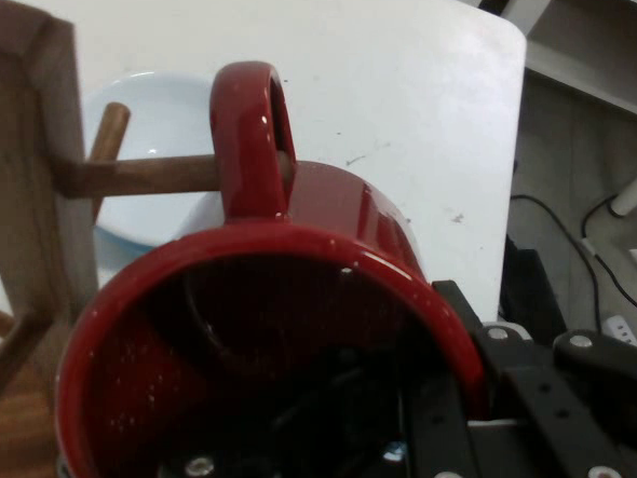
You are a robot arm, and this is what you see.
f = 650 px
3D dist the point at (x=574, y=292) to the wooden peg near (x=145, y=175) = 1204 millimeters
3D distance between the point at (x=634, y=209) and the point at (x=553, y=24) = 431 millimeters
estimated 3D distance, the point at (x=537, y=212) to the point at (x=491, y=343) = 1253 millimeters
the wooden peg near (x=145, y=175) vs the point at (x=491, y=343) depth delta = 33 millimeters
